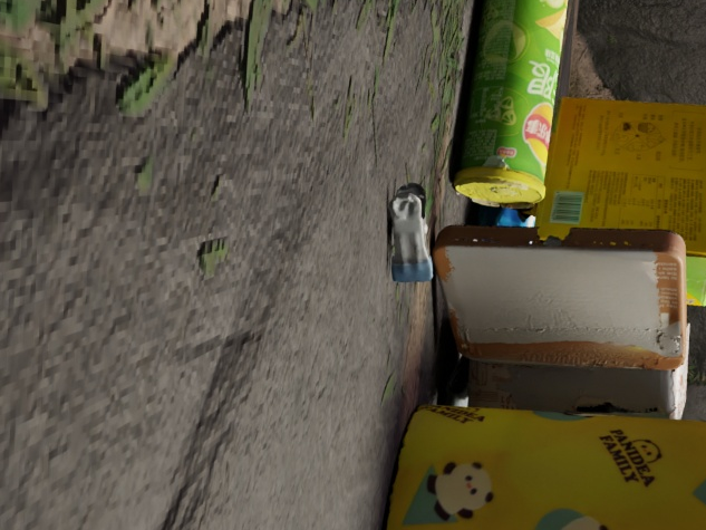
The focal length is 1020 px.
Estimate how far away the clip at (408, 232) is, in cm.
57.1
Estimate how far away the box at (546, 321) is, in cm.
80.8
